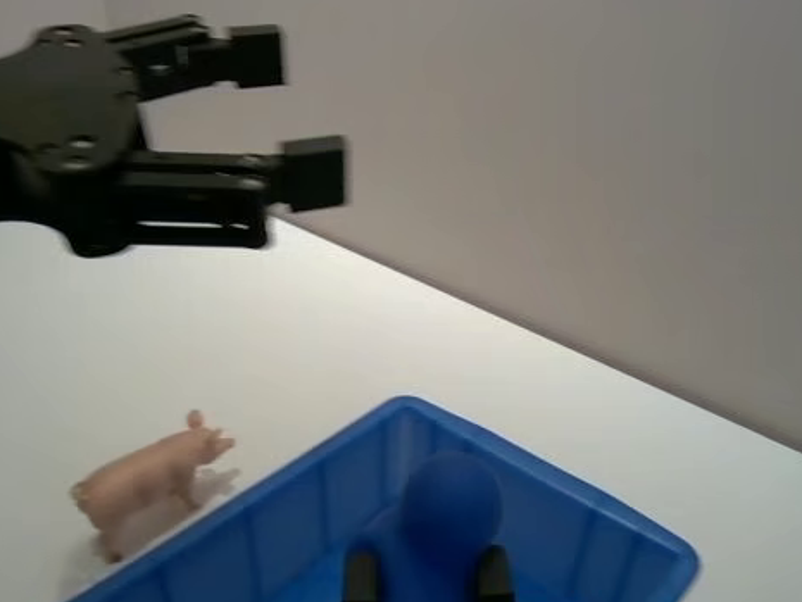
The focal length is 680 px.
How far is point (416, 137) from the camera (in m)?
0.588
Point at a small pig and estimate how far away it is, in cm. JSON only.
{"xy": [157, 473], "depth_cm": 36.3}
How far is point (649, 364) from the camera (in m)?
0.532
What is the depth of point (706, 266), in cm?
47.3
